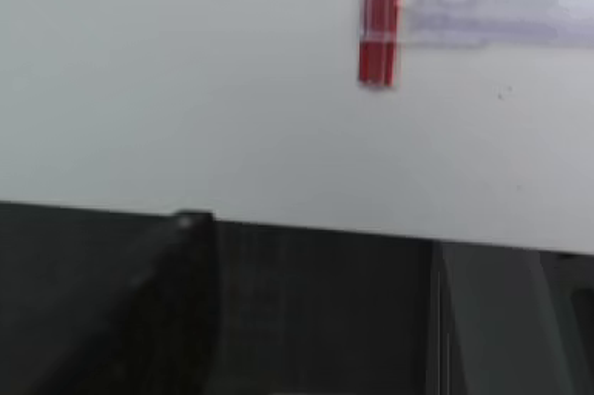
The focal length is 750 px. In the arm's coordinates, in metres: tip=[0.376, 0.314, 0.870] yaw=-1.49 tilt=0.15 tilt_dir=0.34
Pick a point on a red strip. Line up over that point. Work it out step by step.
Red strip: at (386, 14)
Where the gripper would land: (421, 99)
Offset right in the picture: about -0.010 m
Offset up in the picture: about 0.026 m
Picture right, in the arm's axes = (cos(yaw), sin(yaw)) = (cos(-1.49), sin(-1.49)) = (0.081, -0.997)
Picture up, in the arm's axes = (-sin(yaw), cos(yaw)) = (0.997, 0.081)
Move = offset right * picture right + offset up * picture up = -0.010 * (0.081, -0.997) + 0.026 * (0.997, 0.081) = (0.025, 0.012) m
Target = tip + move = (0.376, 0.314) + (0.025, 0.012) = (0.401, 0.326) m
Length of the move = sqrt(0.025^2 + 0.012^2) = 0.028 m
Lined up before the move (within 0.02 m)? 0.028 >= 0.02, so no
